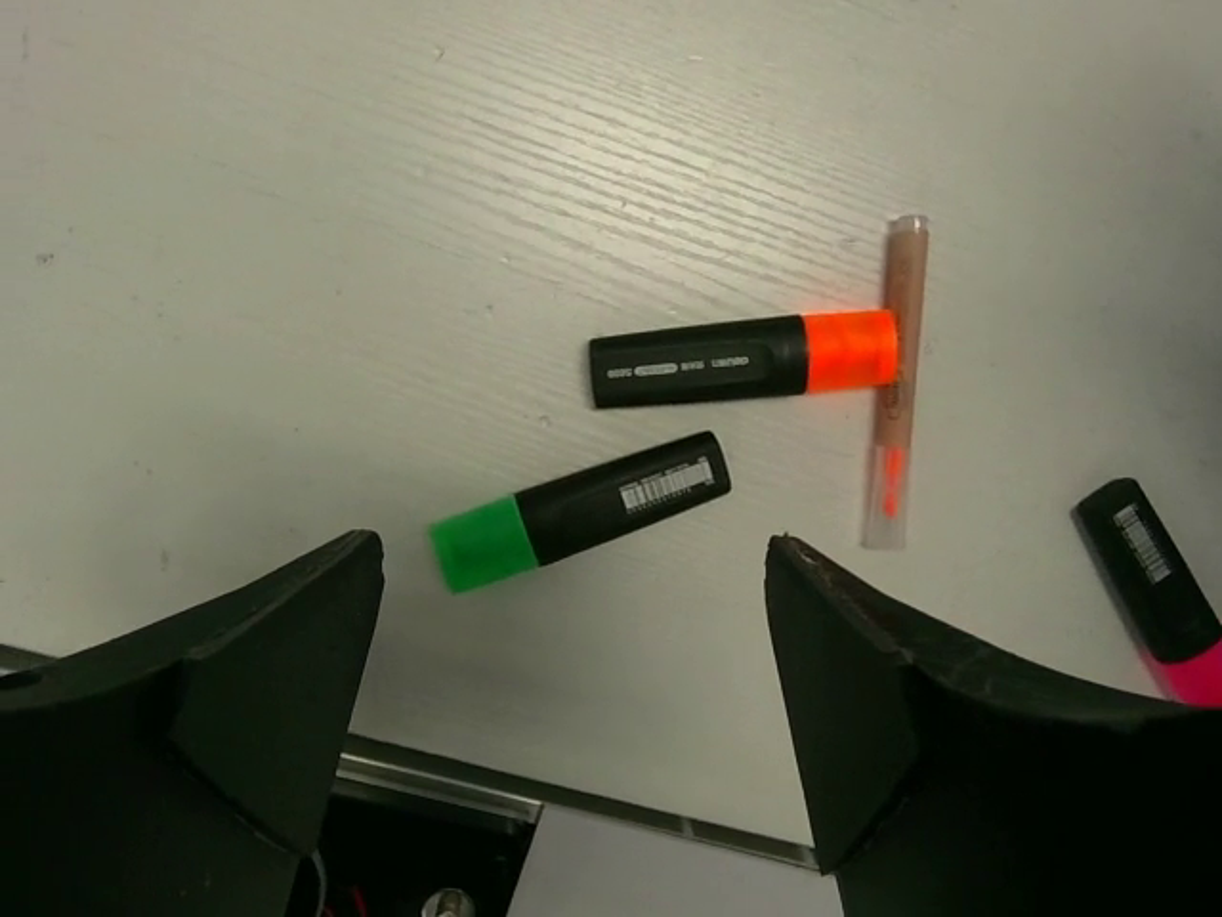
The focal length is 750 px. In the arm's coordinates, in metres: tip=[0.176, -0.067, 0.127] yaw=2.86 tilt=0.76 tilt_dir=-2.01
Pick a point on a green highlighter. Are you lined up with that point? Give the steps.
Green highlighter: at (573, 514)
Spot straight below the gripper: (537, 466)
Offset right in the image ≈ 0.011 m
Offset up in the image ≈ -0.014 m
Image right, in the arm's axes = (cos(yaw), sin(yaw)) = (cos(2.86), sin(2.86)) = (-0.961, 0.278)
Image up, in the arm's axes = (-sin(yaw), cos(yaw)) = (-0.278, -0.961)
Move = offset right × image right + offset up × image up = 0.011 × (-0.961, 0.278) + (-0.014) × (-0.278, -0.961) = (-0.007, 0.017) m
New position = tip + move = (0.176, -0.067) + (-0.007, 0.017) = (0.169, -0.050) m
Distance to move = √((-0.007)² + 0.017²) = 0.018 m
Lined up (within 0.02 m)? 0.018 < 0.02, so yes
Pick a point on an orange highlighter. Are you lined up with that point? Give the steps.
Orange highlighter: at (745, 358)
Spot straight below the gripper: (537, 466)
Offset right in the image ≈ 0.069 m
Offset up in the image ≈ 0.039 m
Image right, in the arm's axes = (cos(yaw), sin(yaw)) = (cos(2.86), sin(2.86)) = (-0.961, 0.278)
Image up, in the arm's axes = (-sin(yaw), cos(yaw)) = (-0.278, -0.961)
Move = offset right × image right + offset up × image up = 0.069 × (-0.961, 0.278) + 0.039 × (-0.278, -0.961) = (-0.077, -0.018) m
New position = tip + move = (0.176, -0.067) + (-0.077, -0.018) = (0.099, -0.085) m
Distance to move = √((-0.077)² + (-0.018)²) = 0.079 m
Lined up (within 0.02 m)? 0.079 ≥ 0.02, so no
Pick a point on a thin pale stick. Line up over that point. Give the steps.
Thin pale stick: at (892, 407)
Spot straight below the gripper: (537, 466)
Offset right in the image ≈ 0.126 m
Offset up in the image ≈ 0.021 m
Image right, in the arm's axes = (cos(yaw), sin(yaw)) = (cos(2.86), sin(2.86)) = (-0.961, 0.278)
Image up, in the arm's axes = (-sin(yaw), cos(yaw)) = (-0.278, -0.961)
Move = offset right × image right + offset up × image up = 0.126 × (-0.961, 0.278) + 0.021 × (-0.278, -0.961) = (-0.127, 0.015) m
New position = tip + move = (0.176, -0.067) + (-0.127, 0.015) = (0.049, -0.052) m
Distance to move = √((-0.127)² + 0.015²) = 0.128 m
Lined up before moving (within 0.02 m)? 0.128 ≥ 0.02, so no
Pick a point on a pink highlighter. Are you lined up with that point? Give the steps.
Pink highlighter: at (1156, 583)
Spot straight below the gripper: (537, 466)
Offset right in the image ≈ 0.233 m
Offset up in the image ≈ -0.046 m
Image right, in the arm's axes = (cos(yaw), sin(yaw)) = (cos(2.86), sin(2.86)) = (-0.961, 0.278)
Image up, in the arm's axes = (-sin(yaw), cos(yaw)) = (-0.278, -0.961)
Move = offset right × image right + offset up × image up = 0.233 × (-0.961, 0.278) + (-0.046) × (-0.278, -0.961) = (-0.211, 0.109) m
New position = tip + move = (0.176, -0.067) + (-0.211, 0.109) = (-0.035, 0.042) m
Distance to move = √((-0.211)² + 0.109²) = 0.237 m
Lined up (within 0.02 m)? 0.237 ≥ 0.02, so no
